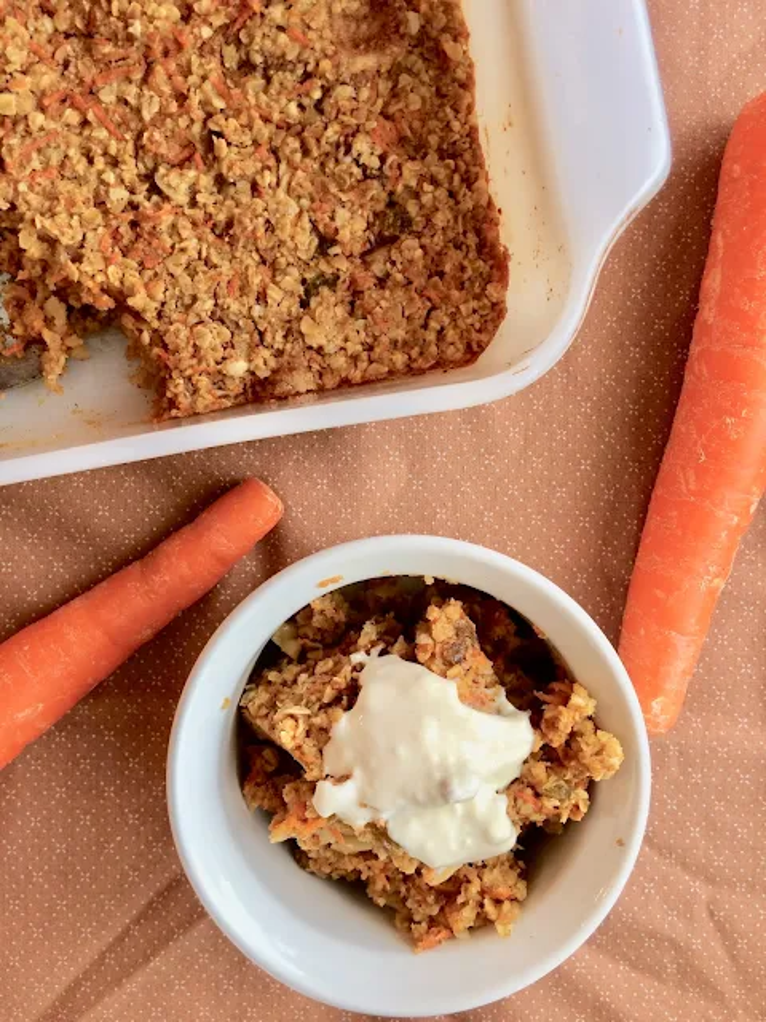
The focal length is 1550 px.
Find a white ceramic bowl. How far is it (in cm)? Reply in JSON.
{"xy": [331, 911], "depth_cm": 35.4}
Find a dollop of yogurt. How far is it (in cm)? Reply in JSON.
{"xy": [425, 765], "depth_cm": 33.1}
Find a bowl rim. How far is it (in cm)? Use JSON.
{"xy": [329, 586], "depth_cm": 34.8}
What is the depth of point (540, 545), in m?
0.399
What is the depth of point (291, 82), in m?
0.358
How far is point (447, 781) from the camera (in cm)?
33.1
